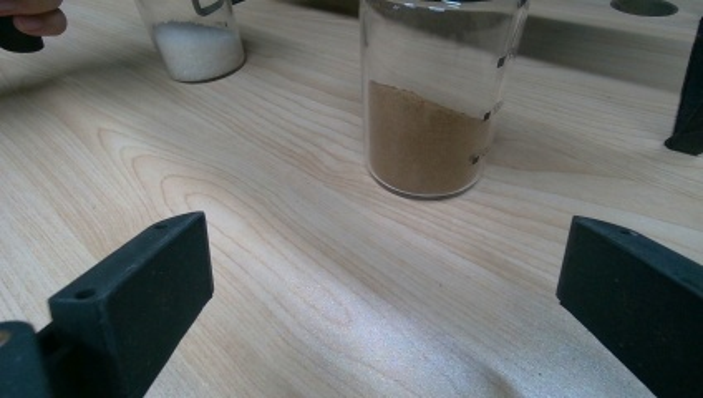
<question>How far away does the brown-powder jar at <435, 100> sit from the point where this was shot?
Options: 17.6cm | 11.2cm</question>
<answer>11.2cm</answer>
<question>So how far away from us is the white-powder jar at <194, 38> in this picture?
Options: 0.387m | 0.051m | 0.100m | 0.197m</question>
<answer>0.197m</answer>
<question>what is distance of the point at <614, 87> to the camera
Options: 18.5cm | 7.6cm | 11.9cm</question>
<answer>18.5cm</answer>
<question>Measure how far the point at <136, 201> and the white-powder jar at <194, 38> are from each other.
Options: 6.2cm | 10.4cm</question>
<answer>10.4cm</answer>
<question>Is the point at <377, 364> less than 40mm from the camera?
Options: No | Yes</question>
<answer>No</answer>
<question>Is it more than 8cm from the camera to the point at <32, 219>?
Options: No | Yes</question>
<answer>Yes</answer>
